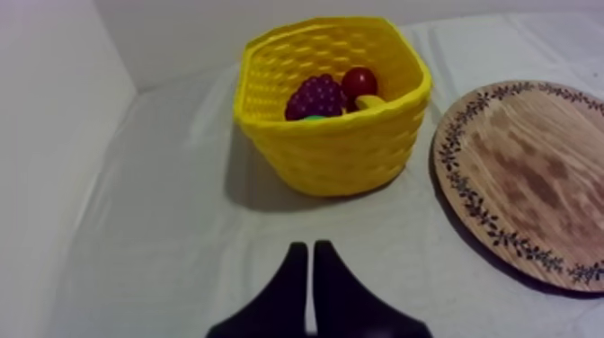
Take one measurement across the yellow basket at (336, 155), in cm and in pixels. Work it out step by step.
True span ≈ 17.5 cm
Edge pixels: (235, 106), (425, 106)
Span in pixels = 425 - 235 = 190 px
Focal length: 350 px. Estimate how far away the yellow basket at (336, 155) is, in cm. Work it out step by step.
Depth = focal length · true span / span in pixels = 350 · 17.5 / 190 = 32.2 cm
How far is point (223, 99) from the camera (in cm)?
54.4
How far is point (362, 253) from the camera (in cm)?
30.2
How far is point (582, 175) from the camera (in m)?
0.276
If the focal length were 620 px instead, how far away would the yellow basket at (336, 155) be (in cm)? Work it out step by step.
Depth = focal length · true span / span in pixels = 620 · 17.5 / 190 = 57.1 cm
